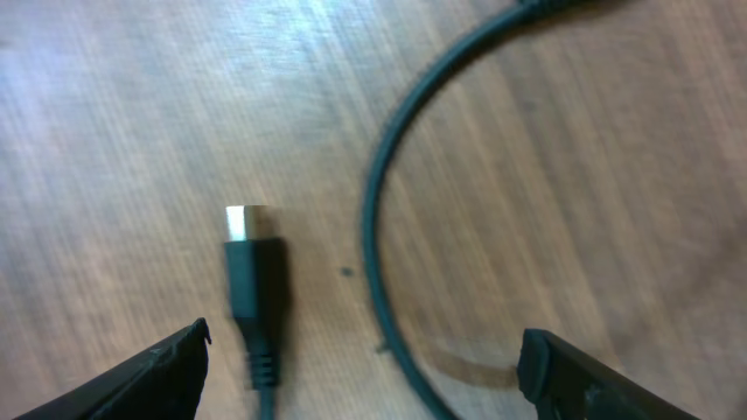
- How far in the gripper's pointing direction does the black plug seen at 251,286 lie beyond the fingertips, in cm?
- roughly 1.3 cm
- Tell me how to nudge the arm so it's aiming right at the black plug seen at 251,286. [cm]
- 3.2 cm to the left, then 0.9 cm up
